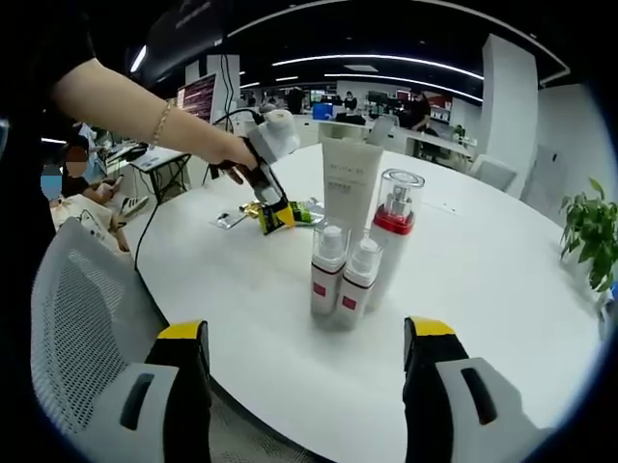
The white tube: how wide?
0.050m.

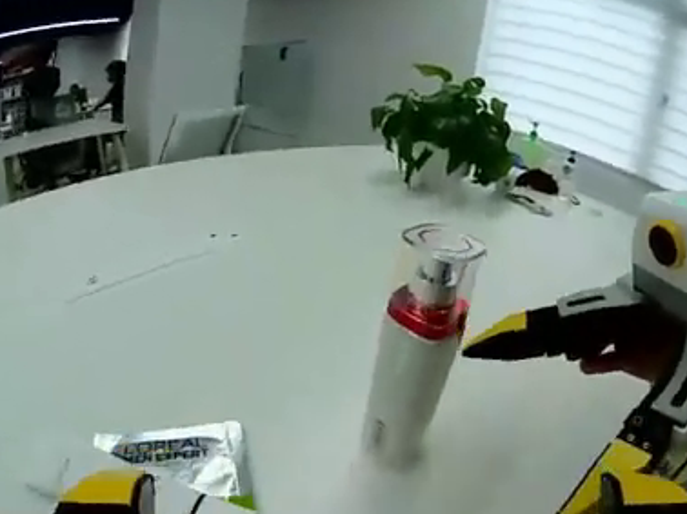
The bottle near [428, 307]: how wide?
0.042m.

